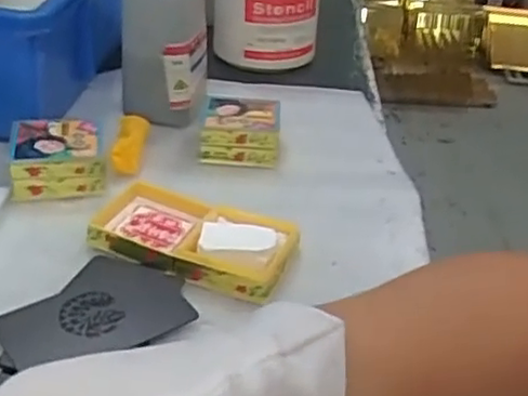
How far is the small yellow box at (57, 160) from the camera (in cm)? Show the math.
Edge pixels: (9, 162), (105, 162)
Physical size ~ 6.1 cm
Size in pixels = 105 - 9 = 96 px
Focal length ~ 710 px
Distance from the camera = focal length * physical size / size in pixels = 710 * 6.1 / 96 = 45.1 cm
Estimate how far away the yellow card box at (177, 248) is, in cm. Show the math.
Edge pixels: (96, 213), (288, 265)
Physical size ~ 11.4 cm
Size in pixels = sqrt((288 - 96)**2 + (265 - 213)**2) = 199 px
Distance from the camera = focal length * physical size / size in pixels = 710 * 11.4 / 199 = 40.7 cm
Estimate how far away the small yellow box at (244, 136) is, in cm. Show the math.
Edge pixels: (200, 133), (279, 133)
Physical size ~ 5.7 cm
Size in pixels = 279 - 200 = 79 px
Distance from the camera = focal length * physical size / size in pixels = 710 * 5.7 / 79 = 51.2 cm
